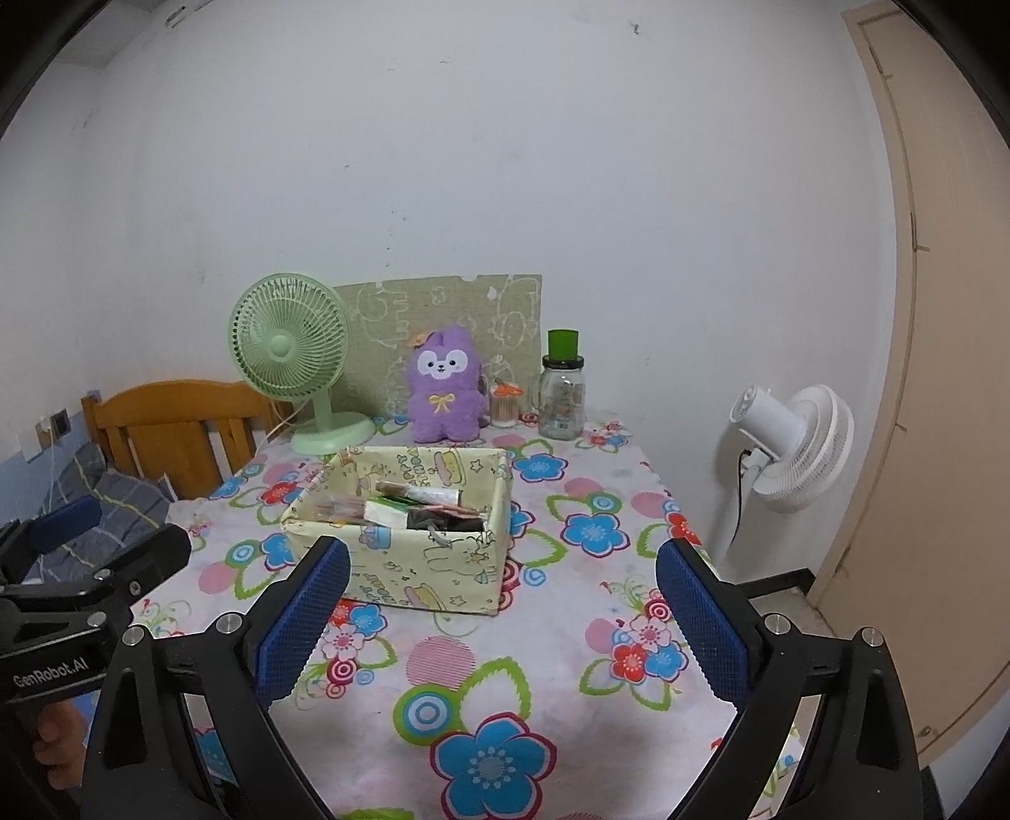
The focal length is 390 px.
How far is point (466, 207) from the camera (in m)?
0.650
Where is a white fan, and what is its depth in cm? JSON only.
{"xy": [801, 436], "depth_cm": 60.8}
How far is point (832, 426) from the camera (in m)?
0.529
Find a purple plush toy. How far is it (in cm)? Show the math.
Location: (447, 405)
Endpoints: (407, 386), (478, 382)
Size in pixels = sqrt((478 - 407)^2 + (386 - 382)^2) = 71 px
Actual size ≈ 13.0 cm
Distance = focal length * actual size / size in pixels = 390 * 13.0 / 71 = 71.4 cm
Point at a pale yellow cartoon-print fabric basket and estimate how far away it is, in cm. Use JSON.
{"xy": [398, 568], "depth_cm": 30.5}
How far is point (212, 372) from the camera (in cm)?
75.8
